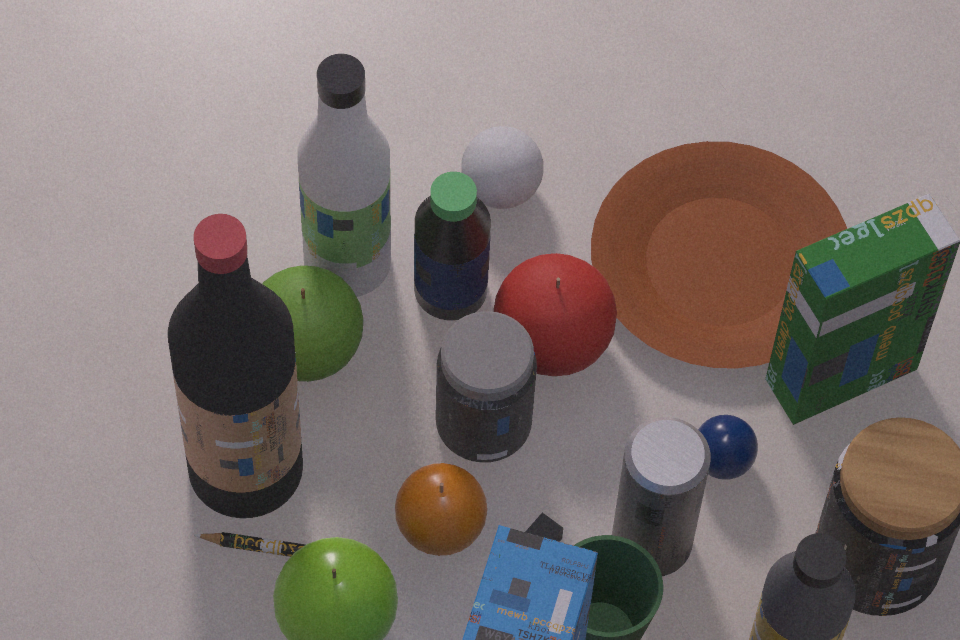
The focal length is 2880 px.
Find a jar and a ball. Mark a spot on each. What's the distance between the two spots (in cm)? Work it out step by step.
Jar: pixel (485, 387), depth: about 181.7 cm
Ball: pixel (729, 446), depth: about 187.0 cm
Offset in the image plane: about 16.4 cm
Depth offset = 187.0 - 181.7 = 5.3 cm
Total distance = sqrt(offset in the image plane^2 + depth offset^2) = sqrt(16.4^2 + 5.3^2) = 17.2 cm
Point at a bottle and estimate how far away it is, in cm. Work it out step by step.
Position in the image: (451, 248)
Edges: (414, 246), (489, 246)
Size in the image = 489 - 414 = 75 px
True size: about 4.9 cm
Distance from the camera = focal length * true size / size in the image = 2880 * 4.9 / 75 = 188.2 cm
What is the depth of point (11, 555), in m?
1.866
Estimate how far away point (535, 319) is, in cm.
187.9
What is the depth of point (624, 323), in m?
1.940
